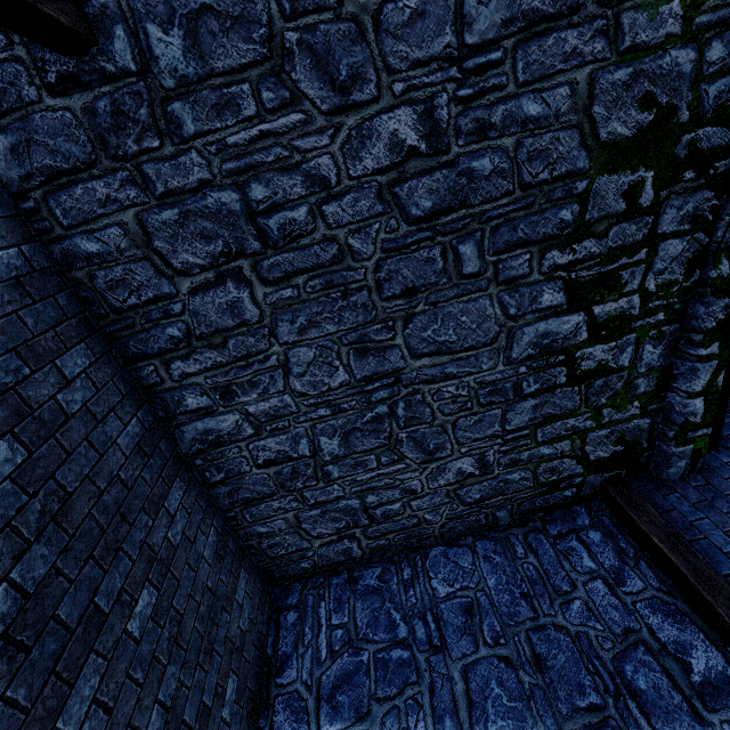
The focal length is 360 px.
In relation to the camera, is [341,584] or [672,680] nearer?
[672,680]

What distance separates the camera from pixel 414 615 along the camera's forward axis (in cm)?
419

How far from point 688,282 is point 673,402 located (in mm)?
1363

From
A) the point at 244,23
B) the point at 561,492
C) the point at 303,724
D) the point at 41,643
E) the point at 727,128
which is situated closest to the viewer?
the point at 41,643

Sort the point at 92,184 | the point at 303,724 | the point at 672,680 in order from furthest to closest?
1. the point at 303,724
2. the point at 672,680
3. the point at 92,184

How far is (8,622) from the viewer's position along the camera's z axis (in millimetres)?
1870

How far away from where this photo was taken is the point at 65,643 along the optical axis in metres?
2.11

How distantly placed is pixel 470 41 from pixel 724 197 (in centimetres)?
260

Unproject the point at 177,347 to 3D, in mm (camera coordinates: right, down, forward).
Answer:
(-1680, -158, 3268)

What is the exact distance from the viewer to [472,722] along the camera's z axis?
330 centimetres

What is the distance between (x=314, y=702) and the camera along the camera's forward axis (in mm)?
3744

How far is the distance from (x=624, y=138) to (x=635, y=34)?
2.09ft

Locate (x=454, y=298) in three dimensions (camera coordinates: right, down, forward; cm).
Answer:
(82, -61, 332)

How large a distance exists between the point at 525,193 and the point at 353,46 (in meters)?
1.66

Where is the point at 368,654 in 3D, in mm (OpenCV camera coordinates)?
(44, 3155, 3982)

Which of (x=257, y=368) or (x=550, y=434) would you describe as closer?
(x=257, y=368)

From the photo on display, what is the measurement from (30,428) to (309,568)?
3688mm

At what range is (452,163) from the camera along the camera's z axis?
2826 mm

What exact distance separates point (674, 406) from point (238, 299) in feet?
15.5

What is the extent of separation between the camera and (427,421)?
12.9 feet

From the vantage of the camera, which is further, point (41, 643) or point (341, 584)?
point (341, 584)

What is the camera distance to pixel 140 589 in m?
2.75

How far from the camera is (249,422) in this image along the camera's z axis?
3703 mm
